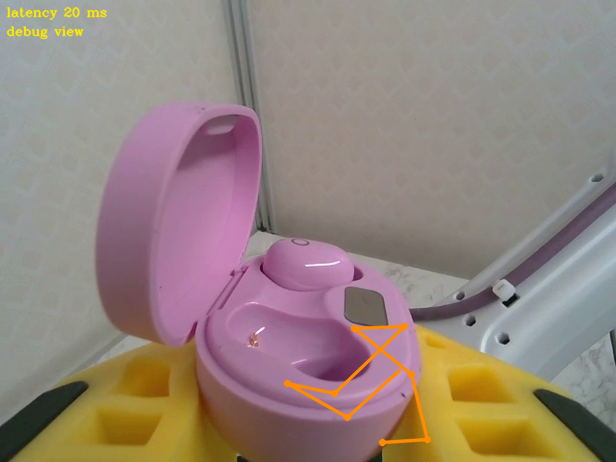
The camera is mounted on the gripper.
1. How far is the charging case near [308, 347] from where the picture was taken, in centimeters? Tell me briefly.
Roughly 6.6 centimeters.
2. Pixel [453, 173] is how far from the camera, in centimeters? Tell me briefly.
Approximately 70.3 centimeters.
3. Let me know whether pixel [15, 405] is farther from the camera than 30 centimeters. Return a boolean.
True
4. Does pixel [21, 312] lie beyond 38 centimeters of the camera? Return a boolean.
True
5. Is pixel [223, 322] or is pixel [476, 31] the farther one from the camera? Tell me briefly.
Farther: pixel [476, 31]
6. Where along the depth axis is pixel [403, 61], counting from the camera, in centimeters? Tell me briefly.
About 65.5 centimeters from the camera.
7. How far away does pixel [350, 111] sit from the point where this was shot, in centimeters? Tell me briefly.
74.6 centimeters.
